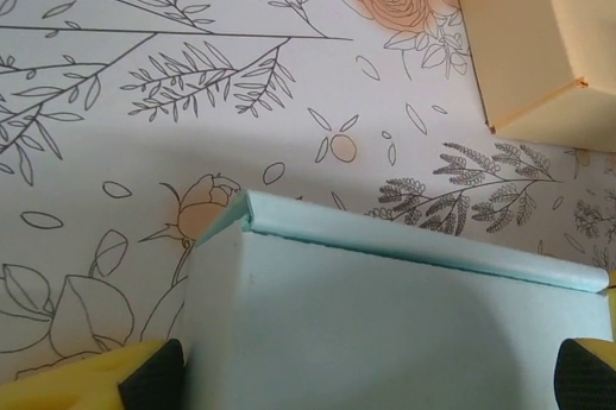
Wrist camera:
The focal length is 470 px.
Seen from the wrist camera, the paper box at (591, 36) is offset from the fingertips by 8.0 cm right.
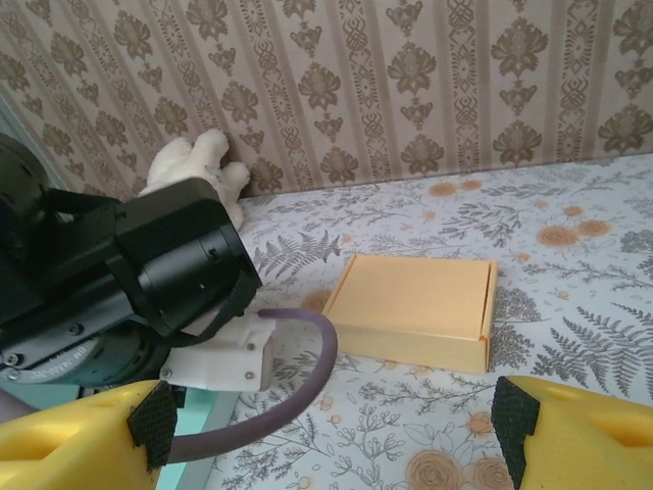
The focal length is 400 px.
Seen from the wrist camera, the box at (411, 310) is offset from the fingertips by 7.5 cm right.
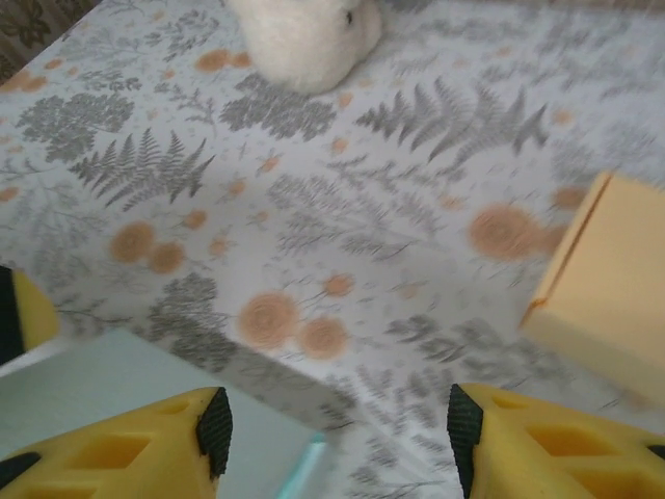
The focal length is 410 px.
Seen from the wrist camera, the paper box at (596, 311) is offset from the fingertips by 13.0 cm right.
